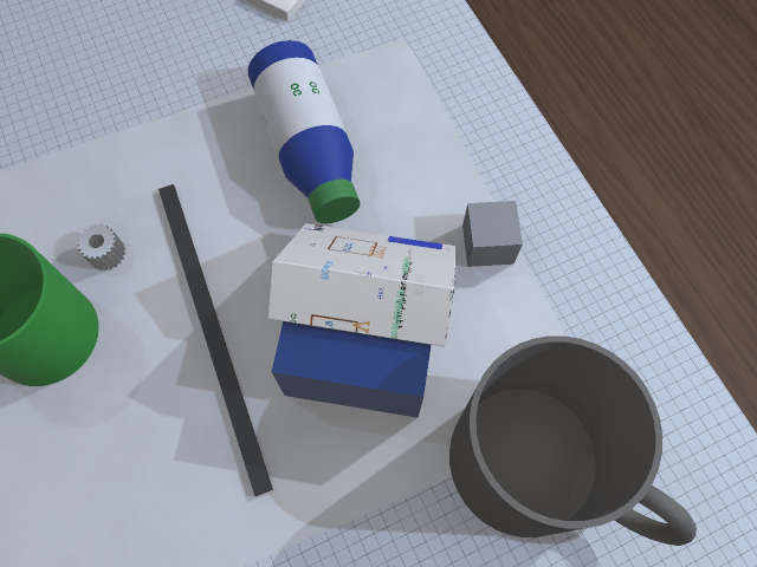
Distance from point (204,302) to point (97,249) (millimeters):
73
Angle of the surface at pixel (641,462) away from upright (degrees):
0
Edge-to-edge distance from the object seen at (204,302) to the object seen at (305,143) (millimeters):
71
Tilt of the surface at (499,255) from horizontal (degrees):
90
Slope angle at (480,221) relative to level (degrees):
0
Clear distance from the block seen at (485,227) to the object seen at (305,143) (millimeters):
66
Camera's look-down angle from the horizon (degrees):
68
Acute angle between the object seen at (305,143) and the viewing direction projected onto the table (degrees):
20
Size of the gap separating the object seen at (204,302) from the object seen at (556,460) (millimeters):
101
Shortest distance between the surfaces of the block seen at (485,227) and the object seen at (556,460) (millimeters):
79
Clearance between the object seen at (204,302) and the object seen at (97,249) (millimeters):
31
